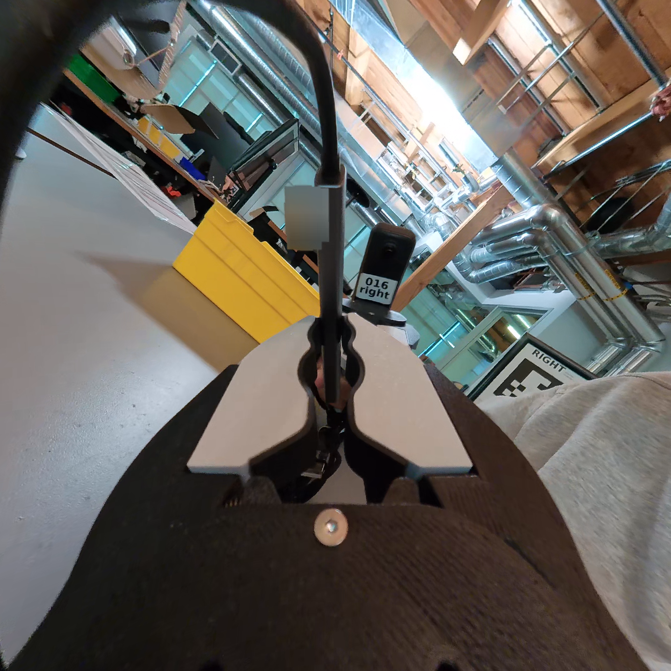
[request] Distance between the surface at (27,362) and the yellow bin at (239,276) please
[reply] 25.4 cm
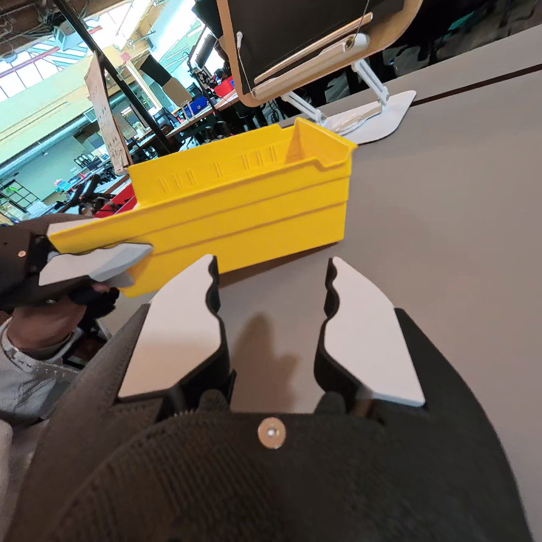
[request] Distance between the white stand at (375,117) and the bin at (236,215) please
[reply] 39.5 cm
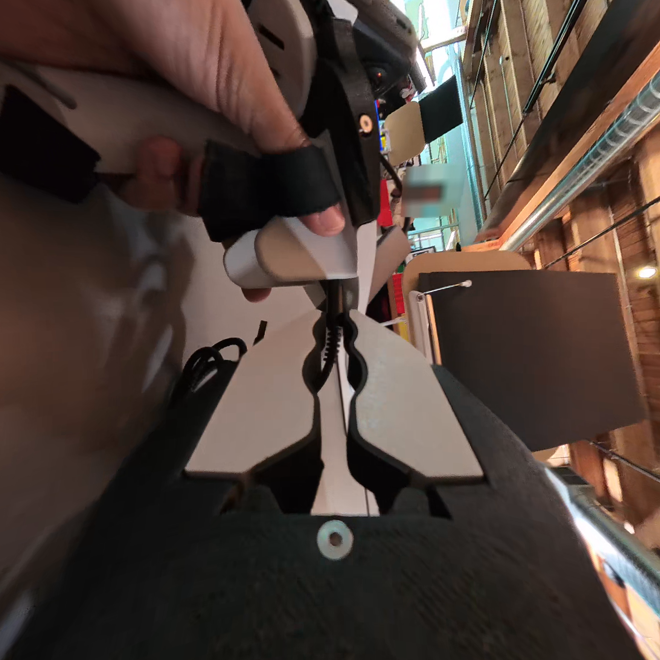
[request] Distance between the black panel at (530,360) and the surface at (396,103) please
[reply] 313.9 cm
